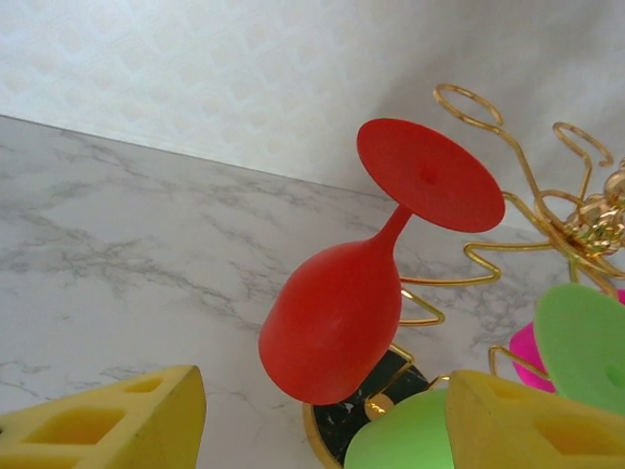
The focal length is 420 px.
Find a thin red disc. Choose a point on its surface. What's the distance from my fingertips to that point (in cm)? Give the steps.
Where the fingertips would meet: pixel (327, 390), depth: about 9.5 cm
Thin red disc: pixel (422, 168), depth: about 19.5 cm
Ahead = object depth - fingertip depth = 19.5 - 9.5 = 10.0 cm
Right of the fingertips: about 4.5 cm
Down from the fingertips: about -7.1 cm
Total distance = sqrt(ahead^2 + right^2 + down^2) = sqrt(10.0^2 + 4.5^2 + (-7.1)^2) = 13.1 cm
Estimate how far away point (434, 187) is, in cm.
18.9
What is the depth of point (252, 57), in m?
0.505
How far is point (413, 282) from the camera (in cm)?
59.4
